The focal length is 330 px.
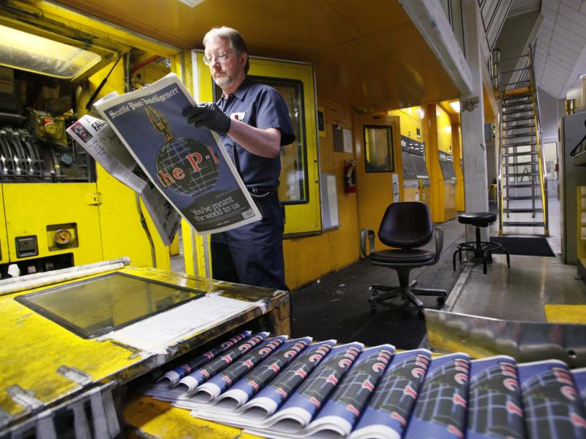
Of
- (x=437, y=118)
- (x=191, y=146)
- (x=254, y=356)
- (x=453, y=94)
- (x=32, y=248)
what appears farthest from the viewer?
(x=437, y=118)

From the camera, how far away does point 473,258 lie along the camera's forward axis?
4095mm

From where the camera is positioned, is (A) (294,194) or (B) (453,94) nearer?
(A) (294,194)

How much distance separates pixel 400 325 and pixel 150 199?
6.52 ft

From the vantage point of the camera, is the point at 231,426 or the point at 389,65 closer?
the point at 231,426

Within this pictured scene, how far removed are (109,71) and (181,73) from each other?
56cm

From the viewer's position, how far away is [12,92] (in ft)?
7.44

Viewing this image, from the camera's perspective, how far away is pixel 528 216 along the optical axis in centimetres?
716

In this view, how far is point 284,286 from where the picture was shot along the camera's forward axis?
5.07ft

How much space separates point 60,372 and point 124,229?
217 cm

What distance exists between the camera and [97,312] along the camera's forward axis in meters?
0.94

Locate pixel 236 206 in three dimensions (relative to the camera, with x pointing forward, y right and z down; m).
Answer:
(1.26, -0.21, -0.05)

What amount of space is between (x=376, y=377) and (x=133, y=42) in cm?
259

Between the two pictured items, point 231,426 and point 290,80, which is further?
point 290,80

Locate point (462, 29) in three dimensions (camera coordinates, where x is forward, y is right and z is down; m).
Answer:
(4.37, 2.33, -2.61)

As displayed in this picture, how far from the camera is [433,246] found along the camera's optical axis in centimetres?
524

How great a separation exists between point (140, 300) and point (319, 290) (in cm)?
263

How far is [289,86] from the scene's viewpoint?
2908 millimetres

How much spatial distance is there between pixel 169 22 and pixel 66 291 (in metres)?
1.76

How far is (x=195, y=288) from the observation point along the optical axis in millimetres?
1108

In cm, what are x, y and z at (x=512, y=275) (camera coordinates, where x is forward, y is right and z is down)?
(335, 234, 59)

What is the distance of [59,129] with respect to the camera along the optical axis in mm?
2316

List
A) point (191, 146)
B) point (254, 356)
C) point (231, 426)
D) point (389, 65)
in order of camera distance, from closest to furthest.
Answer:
point (231, 426), point (254, 356), point (191, 146), point (389, 65)
